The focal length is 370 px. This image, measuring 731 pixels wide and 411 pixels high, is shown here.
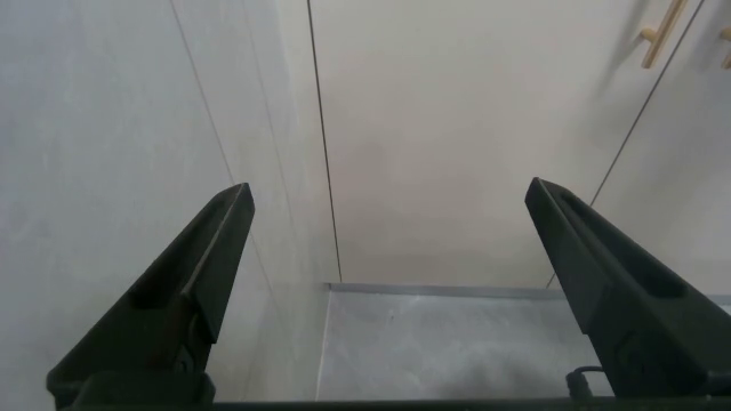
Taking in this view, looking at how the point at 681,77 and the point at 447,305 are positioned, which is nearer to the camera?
the point at 681,77

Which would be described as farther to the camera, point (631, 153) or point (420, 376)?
point (420, 376)

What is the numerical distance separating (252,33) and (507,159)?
1.177 ft

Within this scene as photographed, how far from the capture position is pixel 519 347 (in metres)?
0.752

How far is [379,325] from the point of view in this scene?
0.784 meters

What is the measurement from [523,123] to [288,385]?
1.450 ft

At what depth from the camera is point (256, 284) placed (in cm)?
33.6

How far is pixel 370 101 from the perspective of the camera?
1.447ft

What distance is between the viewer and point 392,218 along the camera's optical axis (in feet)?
1.945

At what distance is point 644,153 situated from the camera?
0.501 metres

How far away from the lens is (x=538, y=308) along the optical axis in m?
0.811

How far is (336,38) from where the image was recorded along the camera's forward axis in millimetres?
388

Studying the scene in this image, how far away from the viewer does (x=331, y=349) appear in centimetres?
74.7

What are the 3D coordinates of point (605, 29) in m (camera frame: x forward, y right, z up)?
(0.382, 0.247, 0.188)

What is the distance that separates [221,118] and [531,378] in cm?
72.7

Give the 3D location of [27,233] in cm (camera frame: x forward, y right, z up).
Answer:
(12.3, -11.1, -0.7)

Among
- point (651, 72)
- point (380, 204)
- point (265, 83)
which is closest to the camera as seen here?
point (265, 83)

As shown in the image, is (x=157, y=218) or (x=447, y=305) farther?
(x=447, y=305)

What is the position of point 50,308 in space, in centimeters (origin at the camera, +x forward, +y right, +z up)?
(13.6, -11.5, -3.5)

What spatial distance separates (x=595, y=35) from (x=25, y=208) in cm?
47.6

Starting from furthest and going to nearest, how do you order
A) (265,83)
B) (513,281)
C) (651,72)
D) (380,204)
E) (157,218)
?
(513,281), (380,204), (651,72), (265,83), (157,218)

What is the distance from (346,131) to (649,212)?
491 millimetres

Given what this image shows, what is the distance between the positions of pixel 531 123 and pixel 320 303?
1.531 feet
